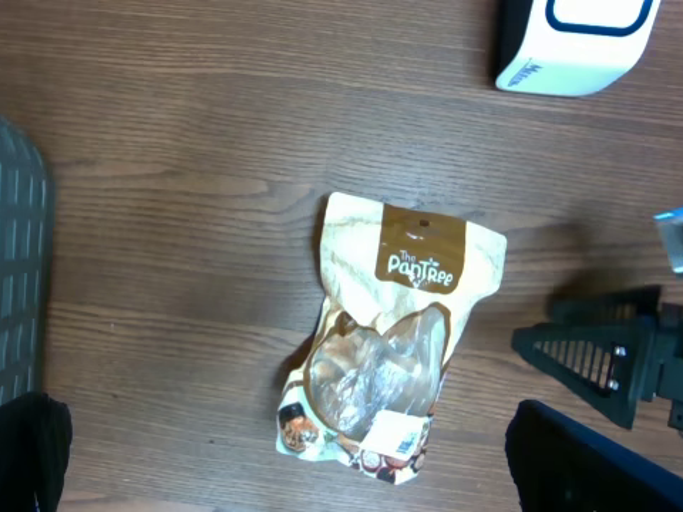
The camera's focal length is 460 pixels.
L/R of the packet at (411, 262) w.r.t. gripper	right
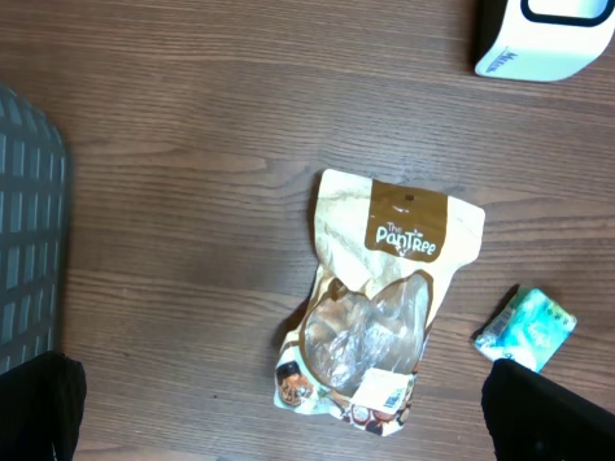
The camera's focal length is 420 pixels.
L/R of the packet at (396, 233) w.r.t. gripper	right
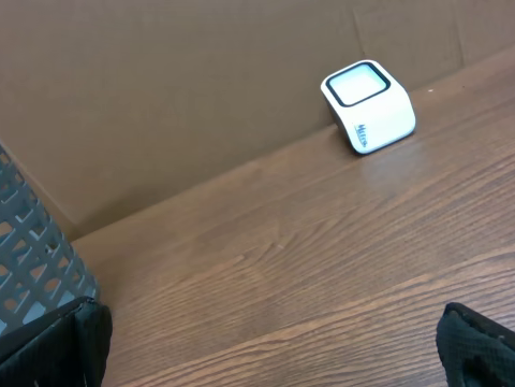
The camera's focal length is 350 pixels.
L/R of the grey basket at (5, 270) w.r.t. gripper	left
